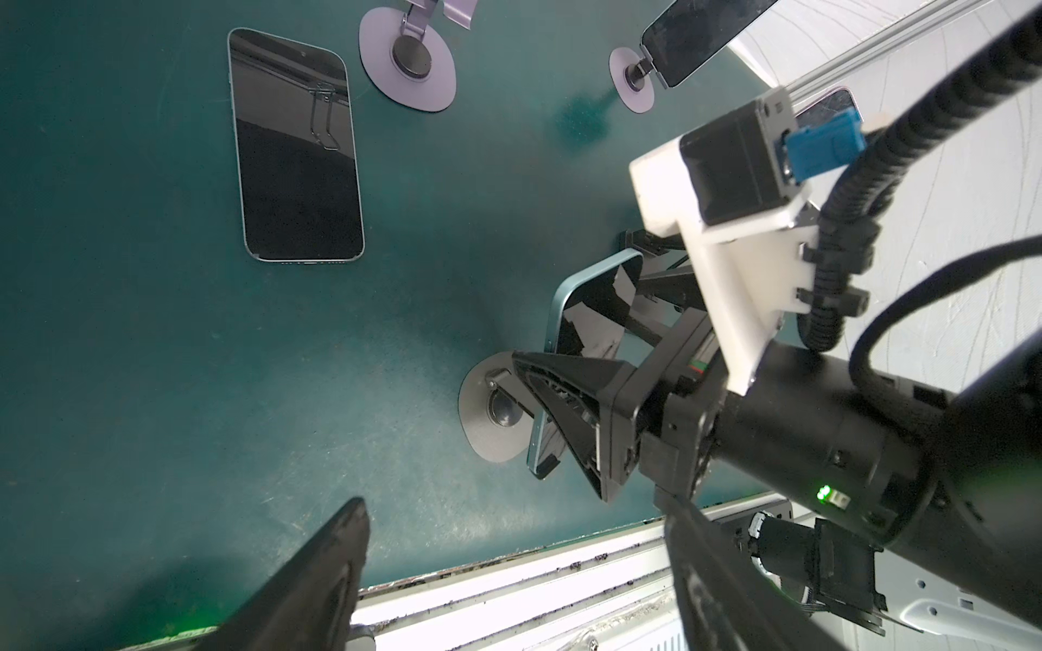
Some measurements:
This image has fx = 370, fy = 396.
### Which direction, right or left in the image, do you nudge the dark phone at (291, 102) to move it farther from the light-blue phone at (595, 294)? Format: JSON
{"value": "left"}

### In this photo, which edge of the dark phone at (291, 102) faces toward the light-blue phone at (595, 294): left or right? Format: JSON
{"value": "right"}

